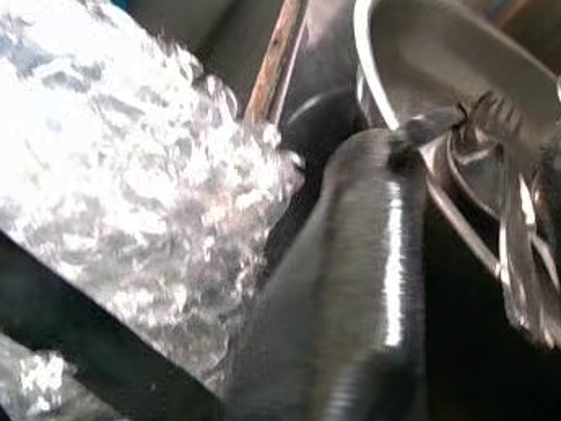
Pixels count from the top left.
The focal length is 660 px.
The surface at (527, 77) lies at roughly 27 centimetres from the camera.
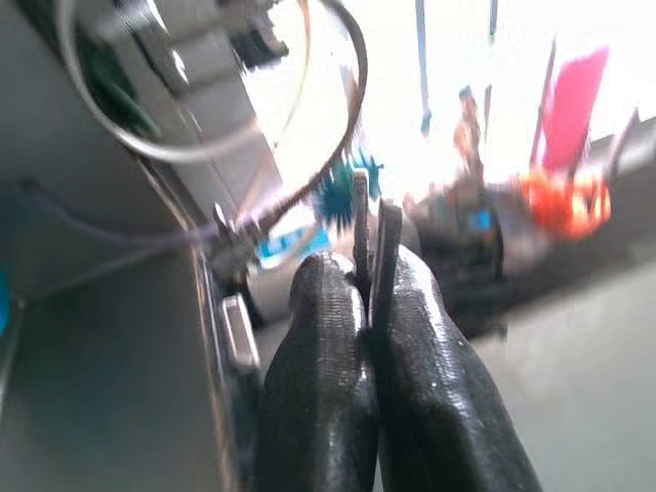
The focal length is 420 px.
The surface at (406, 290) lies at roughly 7 centimetres from the camera.
